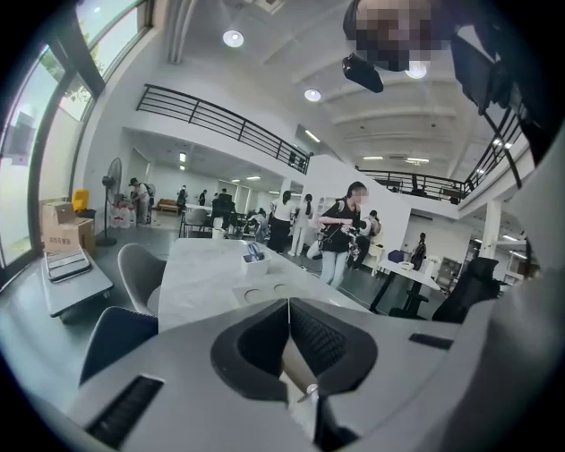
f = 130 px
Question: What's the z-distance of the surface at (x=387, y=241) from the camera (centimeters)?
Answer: 299.7

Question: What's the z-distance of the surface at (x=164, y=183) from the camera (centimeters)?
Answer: 489.1

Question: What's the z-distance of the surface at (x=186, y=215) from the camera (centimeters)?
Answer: 234.0

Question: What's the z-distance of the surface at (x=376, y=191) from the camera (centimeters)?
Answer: 327.4

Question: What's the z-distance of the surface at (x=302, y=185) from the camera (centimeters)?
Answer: 547.1

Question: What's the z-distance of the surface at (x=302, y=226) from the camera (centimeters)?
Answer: 319.5

